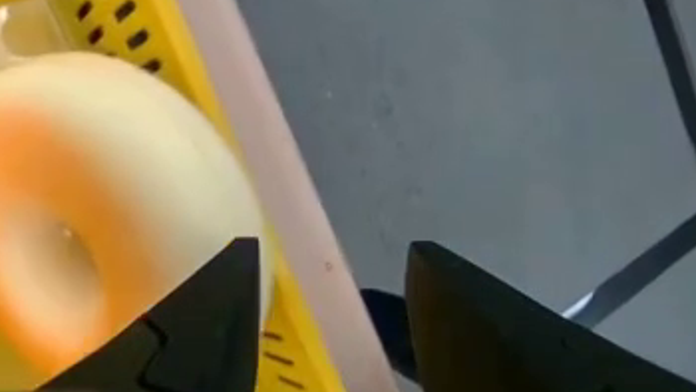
Operator: whats closer to the camera the orange-glazed donut seen at (x=66, y=223) or pixel (x=327, y=205)
Answer in a sentence.
Robot: I'd say the orange-glazed donut seen at (x=66, y=223).
Operator: Where along the depth axis is pixel (x=595, y=124), counting from the camera? Tell me briefly.
Robot: 142.7 cm.
Operator: What distance separates pixel (x=589, y=190) from the camera? Tell me briefly.
Robot: 142.2 cm or so.
Operator: Of the two, pixel (x=327, y=365) and pixel (x=374, y=68), which one is farther back? Tell me briefly.
Robot: Farther: pixel (x=374, y=68)
Operator: Compute the depth of pixel (x=110, y=42) in camera coordinates. Answer in a sentence.
Robot: Pixel (x=110, y=42) sits about 15.3 cm away.
Operator: what is distance of pixel (x=207, y=190) to the camera
Answer in a sentence.
Robot: It's roughly 12.1 cm from the lens.
Operator: If I drew a straight line from pixel (x=327, y=365) to the orange-glazed donut seen at (x=66, y=223), how long would it be? Tell me briefly.
Robot: Around 6.4 cm.
